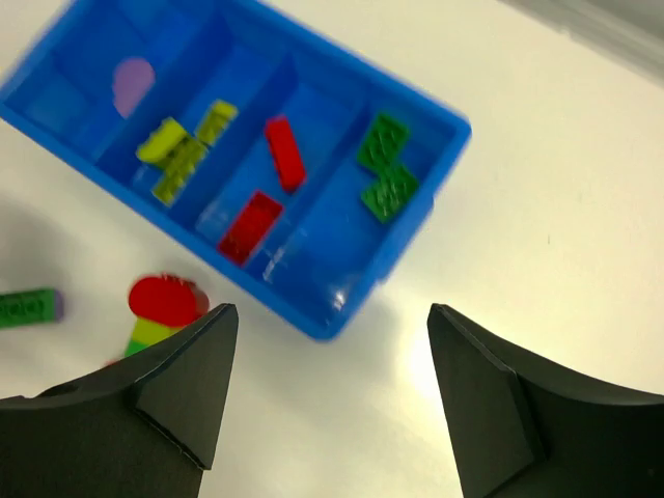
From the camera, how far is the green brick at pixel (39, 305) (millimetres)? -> Estimated at 358 mm.
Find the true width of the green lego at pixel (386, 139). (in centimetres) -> Best guess: 3 cm.
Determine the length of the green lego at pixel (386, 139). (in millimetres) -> Roughly 48 mm at its longest.
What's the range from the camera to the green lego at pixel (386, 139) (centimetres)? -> 35 cm.
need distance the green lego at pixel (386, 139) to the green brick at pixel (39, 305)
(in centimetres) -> My estimate is 34 cm.
